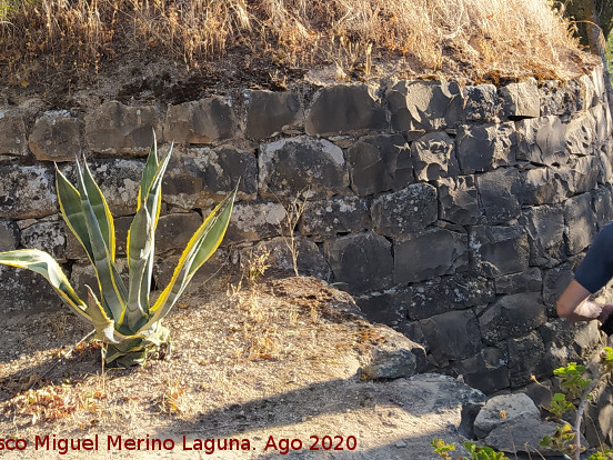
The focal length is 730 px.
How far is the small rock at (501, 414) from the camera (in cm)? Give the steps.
Opposite edges: (474, 432), (538, 409)
Real size ≈ 29.0 cm
Size in pixels = sqrt((538 - 474)^2 + (432 - 409)^2) = 68 px
Distance from the camera = focal length * real size / size in pixels = 730 * 29.0 / 68 = 311.3 cm
